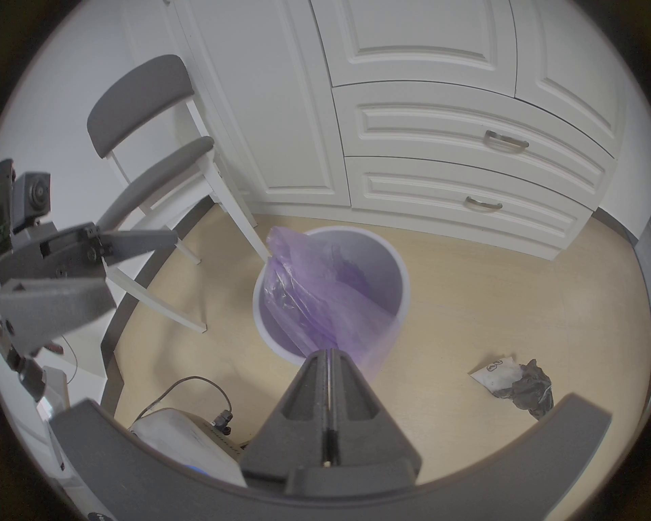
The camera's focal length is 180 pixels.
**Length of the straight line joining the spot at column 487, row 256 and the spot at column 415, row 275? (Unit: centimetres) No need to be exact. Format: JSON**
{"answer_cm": 27}

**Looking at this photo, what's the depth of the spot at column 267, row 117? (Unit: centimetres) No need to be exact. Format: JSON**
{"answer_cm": 41}

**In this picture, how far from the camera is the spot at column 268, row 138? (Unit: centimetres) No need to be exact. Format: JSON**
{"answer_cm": 46}

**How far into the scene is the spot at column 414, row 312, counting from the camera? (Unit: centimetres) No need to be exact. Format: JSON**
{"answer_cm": 42}

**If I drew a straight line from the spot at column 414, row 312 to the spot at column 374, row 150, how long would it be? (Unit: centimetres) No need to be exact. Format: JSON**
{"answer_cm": 43}

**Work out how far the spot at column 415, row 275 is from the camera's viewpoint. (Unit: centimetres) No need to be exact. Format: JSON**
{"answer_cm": 48}

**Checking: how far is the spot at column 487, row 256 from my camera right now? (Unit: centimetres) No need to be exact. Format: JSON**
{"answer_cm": 44}

